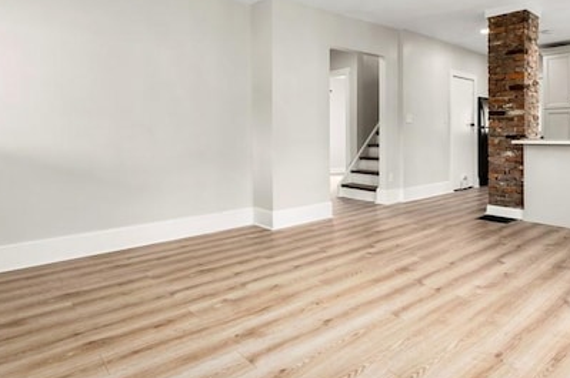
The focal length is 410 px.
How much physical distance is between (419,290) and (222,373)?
1416mm

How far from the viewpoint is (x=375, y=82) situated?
24.1 feet

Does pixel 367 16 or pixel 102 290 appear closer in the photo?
pixel 102 290

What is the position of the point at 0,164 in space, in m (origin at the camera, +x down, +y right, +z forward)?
(-0.20, -2.16, 3.40)

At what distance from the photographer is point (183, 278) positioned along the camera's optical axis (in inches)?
125

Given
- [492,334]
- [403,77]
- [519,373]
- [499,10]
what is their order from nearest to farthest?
[519,373]
[492,334]
[499,10]
[403,77]

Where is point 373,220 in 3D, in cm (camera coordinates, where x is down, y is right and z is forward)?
(37, 108, 493)

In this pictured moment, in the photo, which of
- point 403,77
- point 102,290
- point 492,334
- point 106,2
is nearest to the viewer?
point 492,334

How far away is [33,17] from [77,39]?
0.33 metres

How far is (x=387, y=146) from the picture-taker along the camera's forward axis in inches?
233

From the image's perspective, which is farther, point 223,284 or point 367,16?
point 367,16

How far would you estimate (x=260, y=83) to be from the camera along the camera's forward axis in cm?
459

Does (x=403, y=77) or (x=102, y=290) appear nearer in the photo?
(x=102, y=290)

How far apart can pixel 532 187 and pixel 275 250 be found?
10.2 feet

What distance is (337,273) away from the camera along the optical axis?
315cm

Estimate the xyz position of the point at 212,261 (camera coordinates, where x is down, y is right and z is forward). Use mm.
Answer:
(587, -582, 3544)

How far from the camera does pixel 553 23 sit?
17.2 feet

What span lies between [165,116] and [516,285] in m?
3.38

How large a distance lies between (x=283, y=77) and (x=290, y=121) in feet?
1.64

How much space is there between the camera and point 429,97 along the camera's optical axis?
20.7 ft

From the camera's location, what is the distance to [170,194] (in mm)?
4272

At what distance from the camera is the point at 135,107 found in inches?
156

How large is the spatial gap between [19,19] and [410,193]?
510 cm
